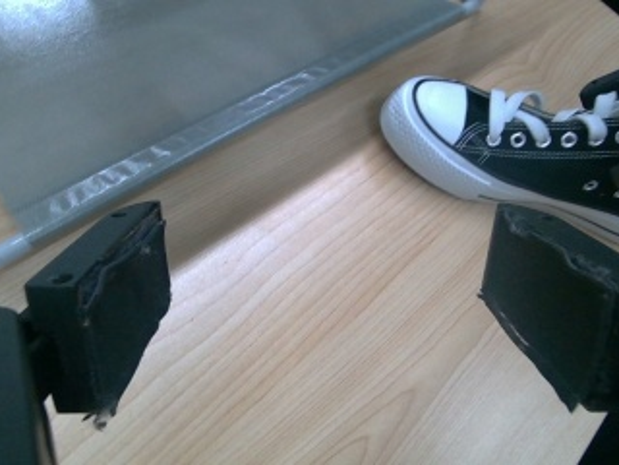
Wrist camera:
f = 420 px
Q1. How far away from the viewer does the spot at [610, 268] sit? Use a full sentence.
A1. The picture puts the spot at [610, 268] at a depth of 0.073 m.

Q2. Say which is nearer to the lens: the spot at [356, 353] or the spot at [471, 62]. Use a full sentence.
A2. Between the spot at [356, 353] and the spot at [471, 62], the one closer to the camera is the spot at [356, 353].

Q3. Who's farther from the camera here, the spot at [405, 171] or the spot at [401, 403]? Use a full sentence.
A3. Depth comparison of the spot at [405, 171] and the spot at [401, 403]: the farther is the spot at [405, 171].

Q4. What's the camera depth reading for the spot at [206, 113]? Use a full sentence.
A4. Along the camera's viewing axis, the spot at [206, 113] is 0.296 m out.

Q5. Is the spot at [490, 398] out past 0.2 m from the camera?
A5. yep

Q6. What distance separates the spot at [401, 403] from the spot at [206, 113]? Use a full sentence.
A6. In the real scene, the spot at [401, 403] and the spot at [206, 113] are separated by 0.229 m, point to point.

